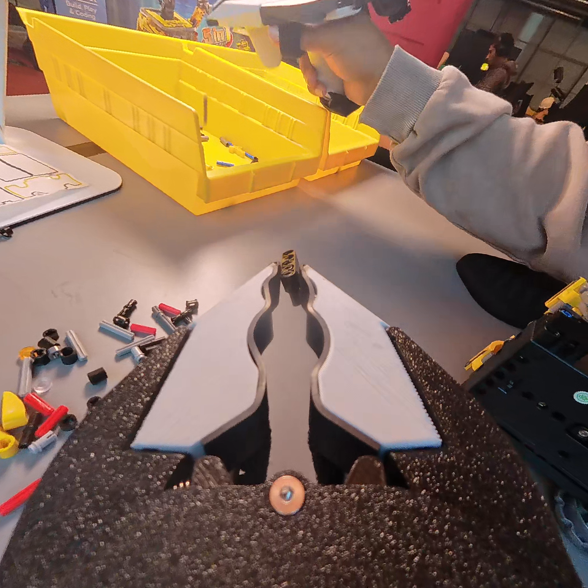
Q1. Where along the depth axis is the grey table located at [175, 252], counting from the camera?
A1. Approximately 10.9 in

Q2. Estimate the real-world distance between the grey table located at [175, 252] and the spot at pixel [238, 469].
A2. Approximately 7.5 in

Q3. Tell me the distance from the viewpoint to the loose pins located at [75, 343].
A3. Approximately 7.2 in

